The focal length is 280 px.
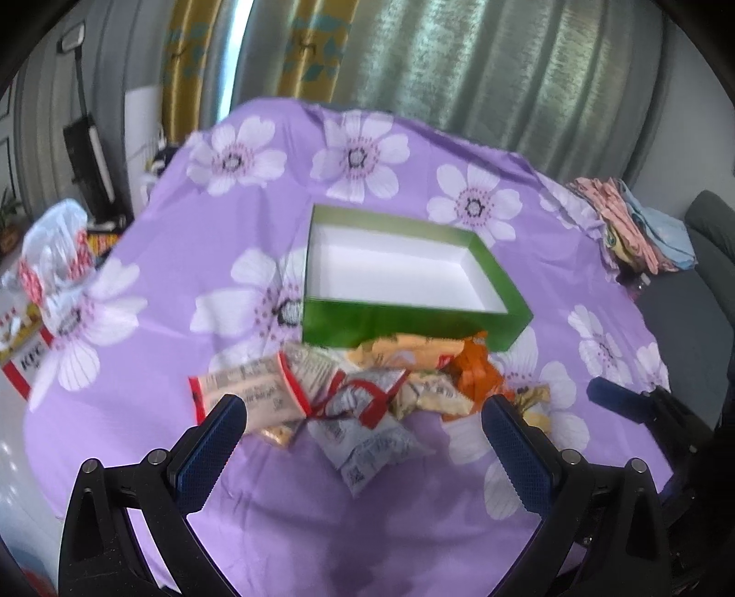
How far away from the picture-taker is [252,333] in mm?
286

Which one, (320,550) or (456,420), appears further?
(456,420)

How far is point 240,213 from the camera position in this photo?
43.1 centimetres

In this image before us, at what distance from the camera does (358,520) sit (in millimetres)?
177

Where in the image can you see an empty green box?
(413, 329)

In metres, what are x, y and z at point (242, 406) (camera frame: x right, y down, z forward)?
(-0.048, 0.036, 0.100)

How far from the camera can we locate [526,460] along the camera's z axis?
6.8 cm

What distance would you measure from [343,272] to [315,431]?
238 millimetres

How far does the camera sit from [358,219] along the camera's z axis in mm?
401

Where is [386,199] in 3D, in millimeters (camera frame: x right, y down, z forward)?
(50, -263, 611)

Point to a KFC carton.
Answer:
(23, 348)

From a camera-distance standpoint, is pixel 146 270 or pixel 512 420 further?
pixel 146 270

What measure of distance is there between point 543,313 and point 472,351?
0.271 metres

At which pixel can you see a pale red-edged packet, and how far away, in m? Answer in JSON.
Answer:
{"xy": [248, 391], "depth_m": 0.210}

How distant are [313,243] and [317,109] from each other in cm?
33.8

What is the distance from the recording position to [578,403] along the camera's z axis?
0.306m

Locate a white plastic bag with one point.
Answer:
(55, 248)

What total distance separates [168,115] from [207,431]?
128.1 centimetres

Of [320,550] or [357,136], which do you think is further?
[357,136]

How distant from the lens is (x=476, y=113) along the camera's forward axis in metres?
0.839

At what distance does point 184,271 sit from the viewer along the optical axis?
0.318 meters
